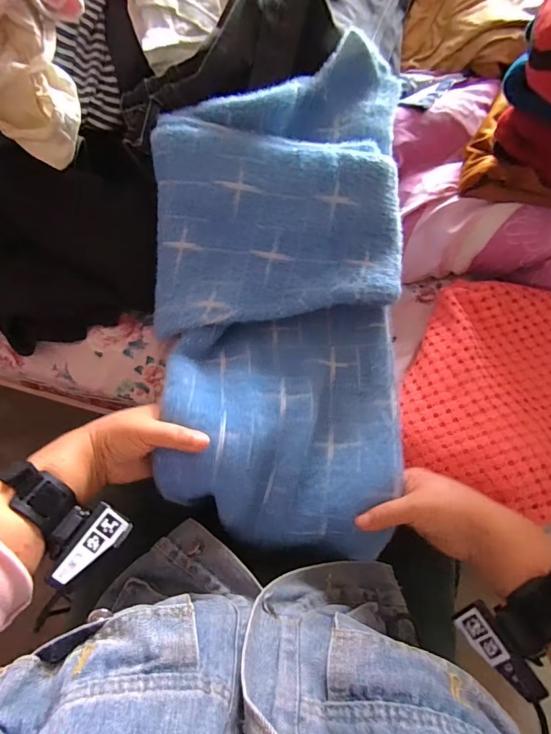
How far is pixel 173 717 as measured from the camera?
0.176 meters

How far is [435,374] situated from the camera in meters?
0.427

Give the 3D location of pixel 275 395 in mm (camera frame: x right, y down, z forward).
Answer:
(0, 29, 392)

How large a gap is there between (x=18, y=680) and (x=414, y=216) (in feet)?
1.751

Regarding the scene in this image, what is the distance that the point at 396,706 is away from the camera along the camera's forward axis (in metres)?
0.191

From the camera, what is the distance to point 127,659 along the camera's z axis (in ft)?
0.670

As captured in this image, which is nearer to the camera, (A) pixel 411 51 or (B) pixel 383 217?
(B) pixel 383 217

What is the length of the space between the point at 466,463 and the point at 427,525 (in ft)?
0.267

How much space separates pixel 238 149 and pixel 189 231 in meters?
0.089

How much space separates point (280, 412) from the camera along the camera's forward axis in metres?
0.386

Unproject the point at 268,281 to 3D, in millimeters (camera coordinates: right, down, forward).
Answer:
(-8, -86, 430)

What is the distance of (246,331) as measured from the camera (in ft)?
1.466

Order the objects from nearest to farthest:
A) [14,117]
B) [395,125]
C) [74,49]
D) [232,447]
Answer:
[232,447]
[14,117]
[74,49]
[395,125]

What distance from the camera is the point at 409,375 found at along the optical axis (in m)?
0.447

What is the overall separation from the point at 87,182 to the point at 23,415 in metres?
0.747

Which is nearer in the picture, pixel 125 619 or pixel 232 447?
pixel 125 619

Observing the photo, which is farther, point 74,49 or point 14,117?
point 74,49

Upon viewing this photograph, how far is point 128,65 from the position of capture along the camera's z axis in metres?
0.460

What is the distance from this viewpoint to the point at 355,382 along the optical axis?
424mm

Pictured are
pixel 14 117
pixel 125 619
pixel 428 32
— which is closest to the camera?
pixel 125 619

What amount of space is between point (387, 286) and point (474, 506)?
21.6cm

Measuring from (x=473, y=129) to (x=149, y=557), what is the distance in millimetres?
599

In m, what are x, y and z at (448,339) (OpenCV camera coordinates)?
(0.180, -0.027, 0.441)
